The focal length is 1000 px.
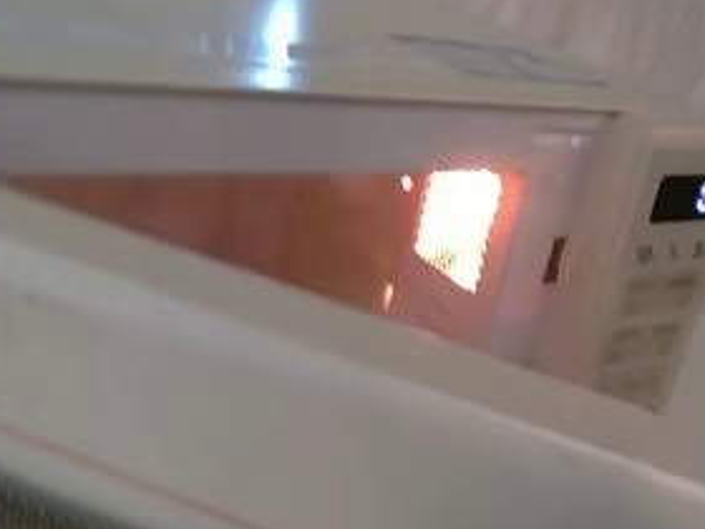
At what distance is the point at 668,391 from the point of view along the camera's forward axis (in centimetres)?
51.3

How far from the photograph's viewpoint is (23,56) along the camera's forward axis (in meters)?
0.303

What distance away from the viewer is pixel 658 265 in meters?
0.461

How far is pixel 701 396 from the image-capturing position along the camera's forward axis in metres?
0.721

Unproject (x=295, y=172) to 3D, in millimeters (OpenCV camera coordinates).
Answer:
(-18, -31, 343)

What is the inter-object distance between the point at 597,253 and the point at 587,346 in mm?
48

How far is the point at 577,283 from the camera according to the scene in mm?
444

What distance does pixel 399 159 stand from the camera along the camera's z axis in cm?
36.6

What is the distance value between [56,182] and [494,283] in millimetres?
204

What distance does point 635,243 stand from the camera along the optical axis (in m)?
0.442

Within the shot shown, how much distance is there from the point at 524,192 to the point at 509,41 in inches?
6.07

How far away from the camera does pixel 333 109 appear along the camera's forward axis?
13.41 inches

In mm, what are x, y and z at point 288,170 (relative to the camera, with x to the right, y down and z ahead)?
(-21, -31, 341)

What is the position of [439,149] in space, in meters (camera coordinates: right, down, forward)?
(0.033, -0.043, 0.372)

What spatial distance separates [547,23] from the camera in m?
0.841
